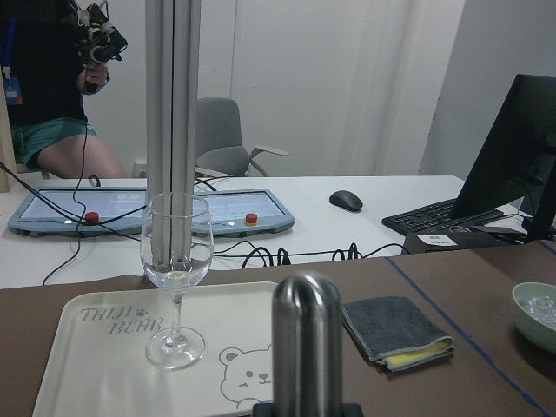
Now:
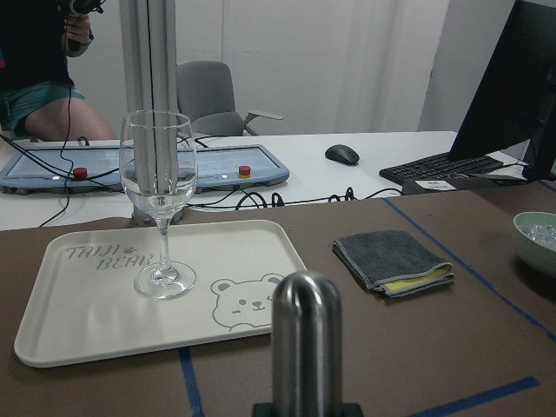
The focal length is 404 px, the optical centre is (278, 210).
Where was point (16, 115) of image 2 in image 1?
[29, 149]
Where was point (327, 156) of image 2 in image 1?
[331, 202]
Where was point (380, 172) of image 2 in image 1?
[383, 221]
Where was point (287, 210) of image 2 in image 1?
[293, 270]
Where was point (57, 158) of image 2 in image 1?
[70, 201]
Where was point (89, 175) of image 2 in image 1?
[100, 219]
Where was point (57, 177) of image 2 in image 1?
[69, 221]
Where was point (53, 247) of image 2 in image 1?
[69, 308]
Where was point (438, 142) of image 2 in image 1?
[439, 187]
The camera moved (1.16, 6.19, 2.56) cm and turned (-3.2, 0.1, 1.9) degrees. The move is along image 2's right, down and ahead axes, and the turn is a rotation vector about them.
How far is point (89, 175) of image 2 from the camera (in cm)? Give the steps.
Match in image 1: (100, 219)
Lens distortion: small
Corrected for the turn = (100, 219) rotated by (3.2, -0.1, -1.9) degrees = (99, 202)
Parallax in y = 202 - 175 = 27 px
Pixels from centre = 202 - 210 = -8 px
Depth = (focal length * move down - pixels from centre * move ahead) / parallax = (404 * 6.19 - (-8) * 2.56) / 27 = (2500.76 - (-20.48)) / 27 = 2521.24 / 27 = 93.4 cm
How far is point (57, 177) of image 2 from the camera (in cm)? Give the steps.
Match in image 1: (69, 221)
Lens distortion: small
Corrected for the turn = (69, 221) rotated by (3.2, -0.1, -1.9) degrees = (68, 205)
Parallax in y = 205 - 177 = 28 px
Pixels from centre = 205 - 210 = -5 px
Depth = (focal length * move down - pixels from centre * move ahead) / parallax = (404 * 6.19 - (-5) * 2.56) / 28 = (2500.76 - (-12.8)) / 28 = 2513.56 / 28 = 89.8 cm
